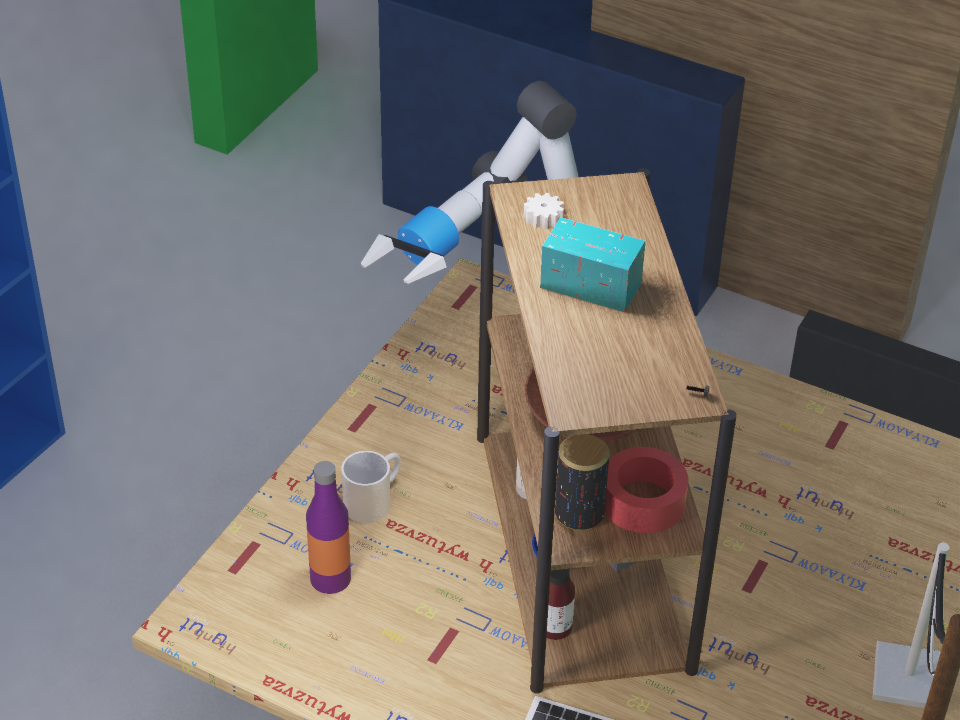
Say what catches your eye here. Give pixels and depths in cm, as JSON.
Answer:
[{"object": "mug", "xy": [368, 485], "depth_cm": 283.6}, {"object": "gear", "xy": [543, 210], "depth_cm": 260.9}]

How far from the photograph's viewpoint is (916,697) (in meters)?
2.65

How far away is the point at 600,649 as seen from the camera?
8.891ft

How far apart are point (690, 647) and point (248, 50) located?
2671 mm

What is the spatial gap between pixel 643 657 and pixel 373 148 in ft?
8.36

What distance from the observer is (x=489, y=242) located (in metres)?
2.74

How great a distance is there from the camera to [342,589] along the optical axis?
279.2 centimetres

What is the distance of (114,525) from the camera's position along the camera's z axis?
402.3 cm

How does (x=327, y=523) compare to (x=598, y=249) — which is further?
(x=327, y=523)

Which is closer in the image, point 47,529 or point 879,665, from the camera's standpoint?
point 879,665

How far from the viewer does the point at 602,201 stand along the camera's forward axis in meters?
2.66

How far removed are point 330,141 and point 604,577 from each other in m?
2.45

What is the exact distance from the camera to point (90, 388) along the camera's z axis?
4.33 metres

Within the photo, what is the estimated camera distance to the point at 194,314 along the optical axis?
14.811ft

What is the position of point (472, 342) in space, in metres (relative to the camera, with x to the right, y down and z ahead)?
(-0.012, -0.029, 3.191)

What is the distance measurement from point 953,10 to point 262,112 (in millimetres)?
1939

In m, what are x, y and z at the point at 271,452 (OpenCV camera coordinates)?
(-0.455, 0.202, 4.187)

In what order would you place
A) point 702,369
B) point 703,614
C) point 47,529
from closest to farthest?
point 702,369, point 703,614, point 47,529
